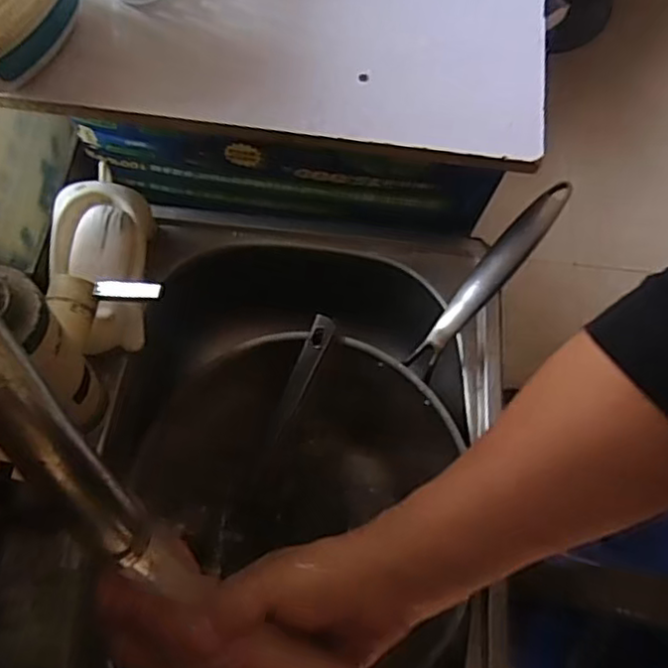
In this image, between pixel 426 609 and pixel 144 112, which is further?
pixel 144 112

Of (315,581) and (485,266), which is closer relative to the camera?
(315,581)

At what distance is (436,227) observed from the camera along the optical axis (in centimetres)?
66.5

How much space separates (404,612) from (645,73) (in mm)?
1741

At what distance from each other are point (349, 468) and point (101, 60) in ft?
1.520

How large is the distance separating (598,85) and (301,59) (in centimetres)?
142.7

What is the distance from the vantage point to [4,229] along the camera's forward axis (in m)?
0.687

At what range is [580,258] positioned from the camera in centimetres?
159.3

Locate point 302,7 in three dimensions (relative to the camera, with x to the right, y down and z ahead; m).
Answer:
(-0.028, -0.277, 0.539)

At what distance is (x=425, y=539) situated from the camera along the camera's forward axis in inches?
14.95

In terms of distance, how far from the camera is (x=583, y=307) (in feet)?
5.119

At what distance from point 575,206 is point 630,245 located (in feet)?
0.499

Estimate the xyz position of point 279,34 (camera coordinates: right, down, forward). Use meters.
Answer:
(-0.046, -0.249, 0.527)

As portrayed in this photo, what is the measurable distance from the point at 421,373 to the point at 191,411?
0.806ft

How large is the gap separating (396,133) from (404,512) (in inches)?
10.66

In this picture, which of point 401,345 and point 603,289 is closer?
point 401,345

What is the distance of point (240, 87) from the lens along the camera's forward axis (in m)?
0.498

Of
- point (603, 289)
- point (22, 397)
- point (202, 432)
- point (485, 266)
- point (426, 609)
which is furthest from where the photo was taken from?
point (603, 289)

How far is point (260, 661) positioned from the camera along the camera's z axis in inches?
14.09

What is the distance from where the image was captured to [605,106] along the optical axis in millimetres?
1694

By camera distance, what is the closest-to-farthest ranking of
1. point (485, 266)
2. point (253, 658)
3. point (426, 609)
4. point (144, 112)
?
point (253, 658) → point (426, 609) → point (144, 112) → point (485, 266)

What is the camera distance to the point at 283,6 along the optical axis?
0.536 meters

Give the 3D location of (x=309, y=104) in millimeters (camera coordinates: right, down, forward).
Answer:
(-21, -178, 497)
